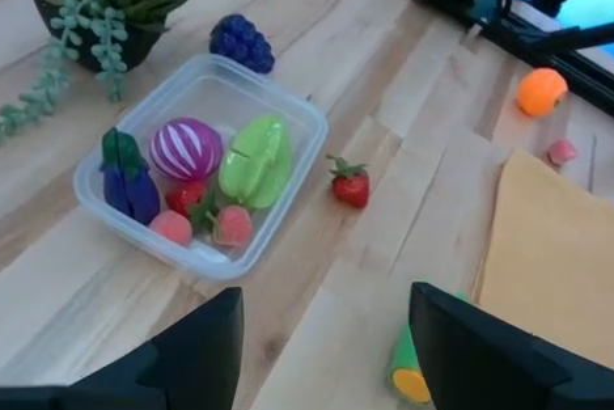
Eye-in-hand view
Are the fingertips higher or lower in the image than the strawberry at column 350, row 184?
Lower
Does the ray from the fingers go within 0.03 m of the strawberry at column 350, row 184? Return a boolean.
False
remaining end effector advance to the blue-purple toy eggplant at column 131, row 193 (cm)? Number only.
15.5
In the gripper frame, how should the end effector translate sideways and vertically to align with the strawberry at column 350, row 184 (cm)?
right 4.2, down 2.9
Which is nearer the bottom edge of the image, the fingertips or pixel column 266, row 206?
The fingertips
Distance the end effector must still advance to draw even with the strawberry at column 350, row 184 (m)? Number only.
0.246
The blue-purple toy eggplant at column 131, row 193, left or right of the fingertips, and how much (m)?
left 0.105
